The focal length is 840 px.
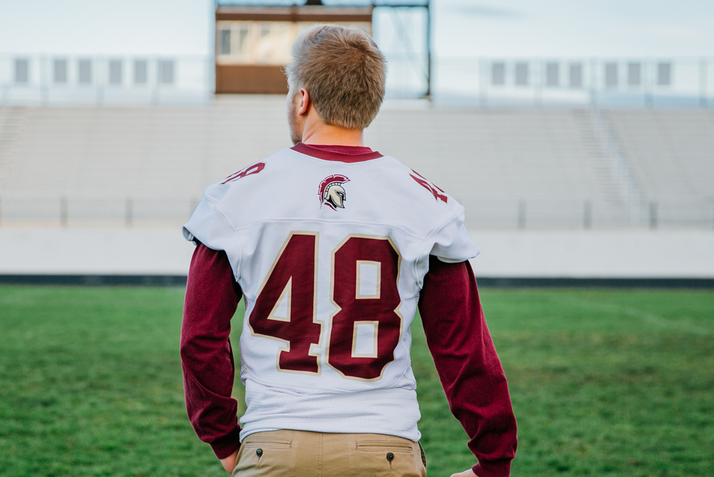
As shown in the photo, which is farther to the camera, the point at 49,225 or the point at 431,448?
the point at 49,225

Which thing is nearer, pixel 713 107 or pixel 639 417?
pixel 639 417

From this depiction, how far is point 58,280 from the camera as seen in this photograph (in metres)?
15.7

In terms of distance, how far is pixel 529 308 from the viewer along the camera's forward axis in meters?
12.4

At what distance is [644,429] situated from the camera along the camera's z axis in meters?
5.73

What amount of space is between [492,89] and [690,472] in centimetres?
2165

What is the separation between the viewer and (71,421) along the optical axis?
571 cm

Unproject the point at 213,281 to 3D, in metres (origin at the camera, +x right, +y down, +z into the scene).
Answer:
(-0.28, 0.08, 1.63)

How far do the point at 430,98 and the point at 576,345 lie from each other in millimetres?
16743

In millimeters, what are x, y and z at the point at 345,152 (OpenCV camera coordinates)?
(-23, -168, 1658)

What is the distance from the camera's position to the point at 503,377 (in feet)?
5.54

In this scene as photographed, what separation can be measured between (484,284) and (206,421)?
14.9 m

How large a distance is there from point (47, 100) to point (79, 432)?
21413 millimetres

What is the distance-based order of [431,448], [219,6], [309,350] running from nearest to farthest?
1. [309,350]
2. [431,448]
3. [219,6]

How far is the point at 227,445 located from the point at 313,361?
0.29 meters

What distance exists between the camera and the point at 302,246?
1.60 metres

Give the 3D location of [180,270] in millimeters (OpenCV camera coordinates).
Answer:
(-3344, 603, 15865)

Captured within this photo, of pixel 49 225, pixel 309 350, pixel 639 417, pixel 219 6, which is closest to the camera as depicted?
pixel 309 350

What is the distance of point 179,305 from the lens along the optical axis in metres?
12.4

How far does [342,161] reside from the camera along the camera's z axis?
1.64 meters

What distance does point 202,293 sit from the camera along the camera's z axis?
1629mm

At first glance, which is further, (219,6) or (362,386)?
(219,6)

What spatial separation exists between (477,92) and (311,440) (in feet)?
81.0
